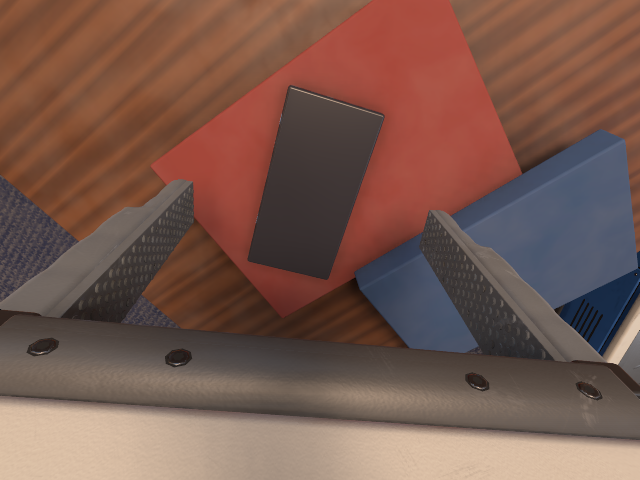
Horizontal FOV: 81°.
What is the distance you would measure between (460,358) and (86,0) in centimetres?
30.2

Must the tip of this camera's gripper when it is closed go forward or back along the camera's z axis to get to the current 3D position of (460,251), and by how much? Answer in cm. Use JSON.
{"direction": "back", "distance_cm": 4.3}

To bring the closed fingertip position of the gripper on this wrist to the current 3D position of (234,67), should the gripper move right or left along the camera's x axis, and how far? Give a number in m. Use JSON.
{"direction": "left", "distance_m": 0.055}

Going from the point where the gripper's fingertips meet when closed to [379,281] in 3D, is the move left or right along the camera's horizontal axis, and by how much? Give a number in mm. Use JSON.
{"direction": "right", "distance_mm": 49}

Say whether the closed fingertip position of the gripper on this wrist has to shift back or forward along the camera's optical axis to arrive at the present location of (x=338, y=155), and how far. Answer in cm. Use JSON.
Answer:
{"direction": "forward", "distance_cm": 4.2}

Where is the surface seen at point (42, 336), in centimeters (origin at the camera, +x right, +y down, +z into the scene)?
(-5.2, 1.8, 7.0)

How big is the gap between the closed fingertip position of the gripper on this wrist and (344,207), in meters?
0.063

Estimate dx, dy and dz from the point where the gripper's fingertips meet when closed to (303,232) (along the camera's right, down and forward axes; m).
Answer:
(-0.007, 0.008, 0.066)

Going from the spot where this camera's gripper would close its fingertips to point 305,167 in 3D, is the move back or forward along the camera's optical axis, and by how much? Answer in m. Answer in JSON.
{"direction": "forward", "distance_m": 0.045}

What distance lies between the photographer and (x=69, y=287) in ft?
0.330

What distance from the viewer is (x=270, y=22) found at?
0.249m

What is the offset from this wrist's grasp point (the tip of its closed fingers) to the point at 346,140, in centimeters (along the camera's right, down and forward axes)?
(2.2, -5.2, 3.8)

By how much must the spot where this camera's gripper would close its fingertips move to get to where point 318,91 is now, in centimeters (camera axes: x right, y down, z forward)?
(0.4, -8.3, 3.4)

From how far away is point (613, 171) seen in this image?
0.823ft

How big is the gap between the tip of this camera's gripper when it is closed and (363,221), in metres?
0.083

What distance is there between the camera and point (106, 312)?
115 mm

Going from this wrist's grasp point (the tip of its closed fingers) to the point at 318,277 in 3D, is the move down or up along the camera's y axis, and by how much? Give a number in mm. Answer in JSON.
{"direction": "down", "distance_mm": 43}

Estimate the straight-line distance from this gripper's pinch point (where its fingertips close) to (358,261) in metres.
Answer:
0.101

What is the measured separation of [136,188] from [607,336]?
71.5 cm

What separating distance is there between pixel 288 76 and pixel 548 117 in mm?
198
